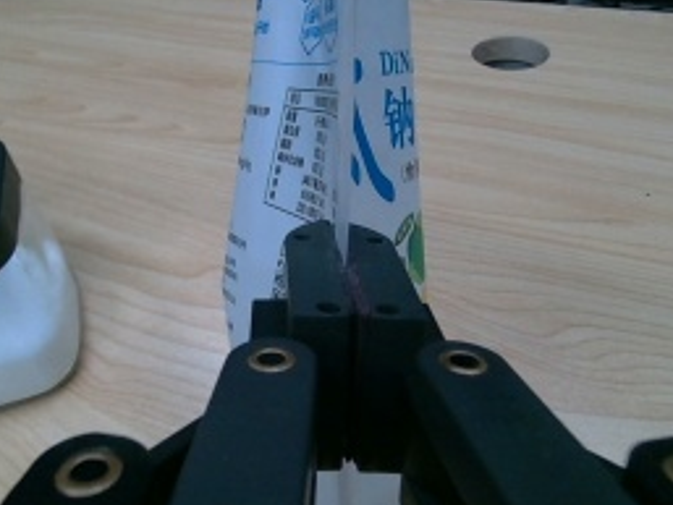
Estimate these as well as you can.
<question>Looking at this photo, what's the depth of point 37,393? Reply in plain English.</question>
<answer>Maybe 22.0 centimetres.</answer>
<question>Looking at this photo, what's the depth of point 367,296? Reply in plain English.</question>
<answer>Maybe 8.2 centimetres.</answer>
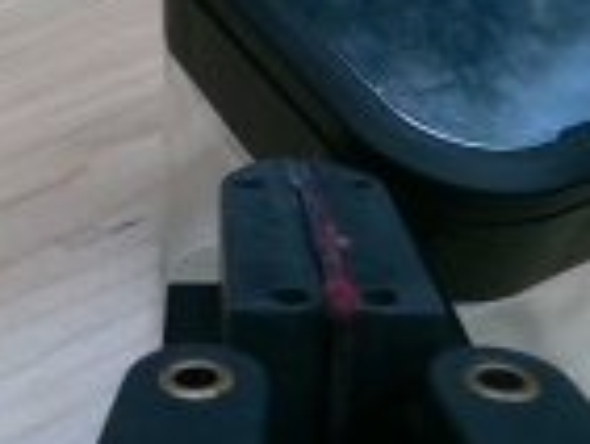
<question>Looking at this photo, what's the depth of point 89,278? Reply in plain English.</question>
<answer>Maybe 18.7 centimetres.</answer>
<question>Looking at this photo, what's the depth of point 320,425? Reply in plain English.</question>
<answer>Maybe 8.1 centimetres.</answer>
